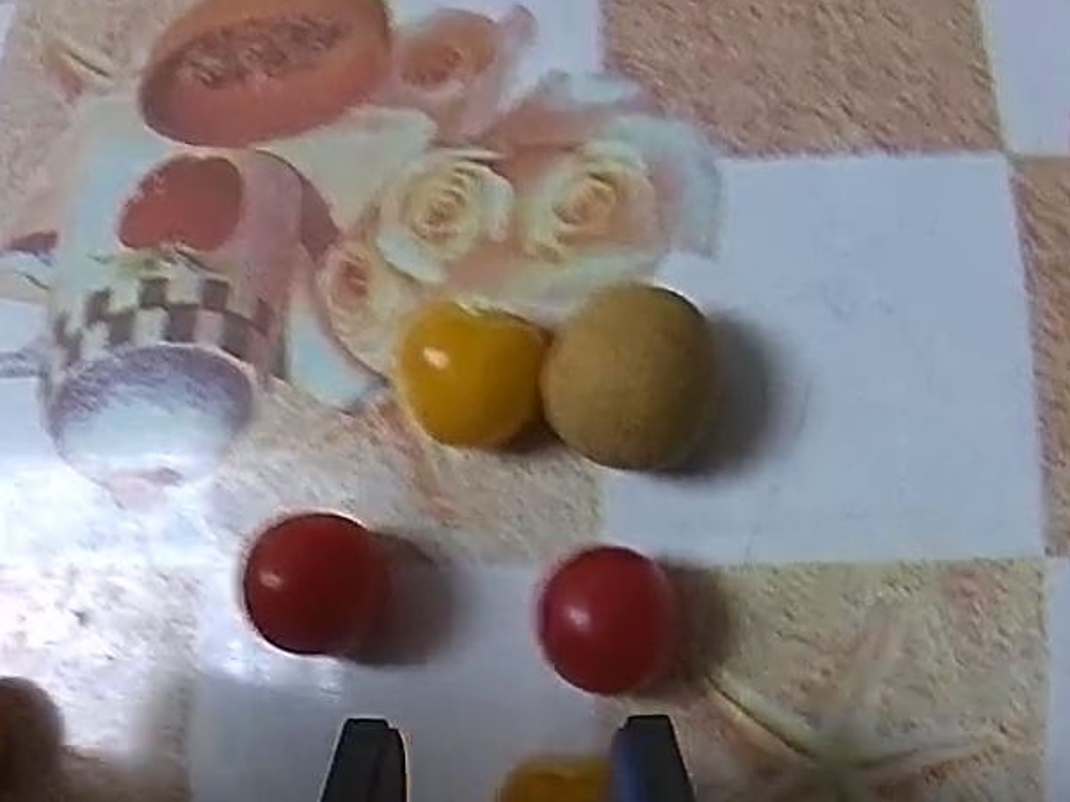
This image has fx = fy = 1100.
Suppose the wrist-camera picture is spun 180 degrees. Of the yellow tomato at column 471, row 368 or the red cherry tomato at column 610, row 601, which ends up closer to the image's bottom?
=> the yellow tomato
With scissors working up from the picture's bottom, which of the red cherry tomato at column 610, row 601 or the yellow tomato at column 471, row 368 do they reach first?
=> the red cherry tomato
